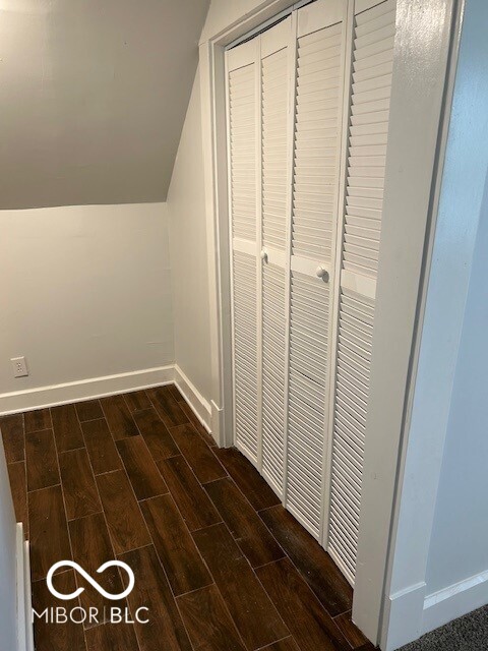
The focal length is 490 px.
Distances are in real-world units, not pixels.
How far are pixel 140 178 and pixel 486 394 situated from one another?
6.51 ft

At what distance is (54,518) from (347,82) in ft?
6.06

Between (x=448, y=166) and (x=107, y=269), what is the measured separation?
2.14 m

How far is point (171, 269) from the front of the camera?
288 centimetres

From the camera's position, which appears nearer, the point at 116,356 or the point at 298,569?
the point at 298,569

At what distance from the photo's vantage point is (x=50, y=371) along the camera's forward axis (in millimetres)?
2779

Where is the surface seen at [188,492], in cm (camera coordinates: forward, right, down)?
(207, -23, 71)

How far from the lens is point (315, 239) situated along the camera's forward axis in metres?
1.53

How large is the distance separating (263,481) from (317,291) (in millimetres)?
982

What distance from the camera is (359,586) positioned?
142 cm

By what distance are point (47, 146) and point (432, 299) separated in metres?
1.88

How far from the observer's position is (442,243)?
1.02 m

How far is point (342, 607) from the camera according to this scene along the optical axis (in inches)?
60.3

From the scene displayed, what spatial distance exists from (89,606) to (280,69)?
5.95 ft

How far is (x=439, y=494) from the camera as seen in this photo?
4.25 feet

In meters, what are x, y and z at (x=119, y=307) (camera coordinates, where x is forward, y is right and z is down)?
(2.84, -0.72, -0.10)

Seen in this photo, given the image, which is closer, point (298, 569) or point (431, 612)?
point (431, 612)

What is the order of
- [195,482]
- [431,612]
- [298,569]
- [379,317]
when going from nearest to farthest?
[379,317], [431,612], [298,569], [195,482]

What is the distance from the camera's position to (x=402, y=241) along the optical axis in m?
1.08

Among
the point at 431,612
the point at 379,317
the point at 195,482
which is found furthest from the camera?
the point at 195,482

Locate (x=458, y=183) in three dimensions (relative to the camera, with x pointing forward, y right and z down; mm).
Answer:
(988, 432, -286)

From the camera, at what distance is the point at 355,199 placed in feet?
4.34

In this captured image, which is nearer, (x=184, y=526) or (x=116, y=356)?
(x=184, y=526)
